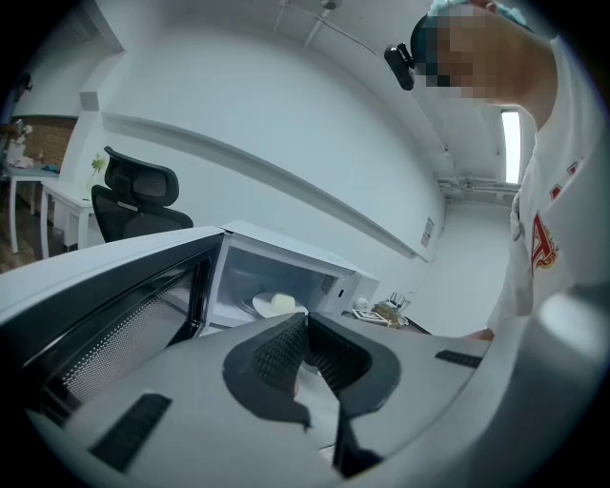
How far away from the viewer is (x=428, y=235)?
7.685ft

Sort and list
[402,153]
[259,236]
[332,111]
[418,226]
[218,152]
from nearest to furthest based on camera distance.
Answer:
1. [259,236]
2. [218,152]
3. [332,111]
4. [402,153]
5. [418,226]

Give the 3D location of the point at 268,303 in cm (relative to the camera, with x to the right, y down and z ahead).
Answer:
(-10.4, 17.0, 38.5)

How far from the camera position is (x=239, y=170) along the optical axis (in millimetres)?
1158

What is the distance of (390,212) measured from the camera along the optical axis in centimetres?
176.0

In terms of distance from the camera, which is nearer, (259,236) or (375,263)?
(259,236)

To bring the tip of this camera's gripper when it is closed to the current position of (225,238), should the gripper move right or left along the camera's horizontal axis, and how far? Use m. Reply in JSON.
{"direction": "left", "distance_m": 0.163}

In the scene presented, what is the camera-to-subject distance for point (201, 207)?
3.641ft

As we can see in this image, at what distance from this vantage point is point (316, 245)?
1612 millimetres

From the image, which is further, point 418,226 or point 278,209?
point 418,226

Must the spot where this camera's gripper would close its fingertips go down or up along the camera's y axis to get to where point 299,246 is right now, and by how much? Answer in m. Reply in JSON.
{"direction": "up", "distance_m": 0.046}

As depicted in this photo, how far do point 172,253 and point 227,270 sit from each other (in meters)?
0.46

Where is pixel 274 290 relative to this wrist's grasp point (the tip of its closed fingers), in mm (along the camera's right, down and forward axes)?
(-128, 132, 444)

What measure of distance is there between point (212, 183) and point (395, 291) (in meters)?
3.18

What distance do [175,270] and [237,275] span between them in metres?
0.44

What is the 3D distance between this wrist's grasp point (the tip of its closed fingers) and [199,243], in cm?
16.6

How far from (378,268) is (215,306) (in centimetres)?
223.8

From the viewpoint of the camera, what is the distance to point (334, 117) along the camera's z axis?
119.8 cm

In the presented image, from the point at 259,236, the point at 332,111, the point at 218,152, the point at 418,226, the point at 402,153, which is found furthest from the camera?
the point at 418,226

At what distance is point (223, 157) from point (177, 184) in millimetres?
905

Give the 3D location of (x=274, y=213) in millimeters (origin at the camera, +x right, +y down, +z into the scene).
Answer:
(-293, -303, 1369)

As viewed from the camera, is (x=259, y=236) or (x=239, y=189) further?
(x=239, y=189)

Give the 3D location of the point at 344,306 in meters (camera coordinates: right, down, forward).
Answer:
(0.111, 0.176, 0.378)

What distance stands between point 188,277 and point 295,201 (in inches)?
52.23

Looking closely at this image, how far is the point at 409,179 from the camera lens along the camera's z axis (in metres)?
1.79

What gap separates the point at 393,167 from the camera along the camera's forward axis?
1.62 meters

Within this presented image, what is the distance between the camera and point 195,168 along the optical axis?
1.01 m
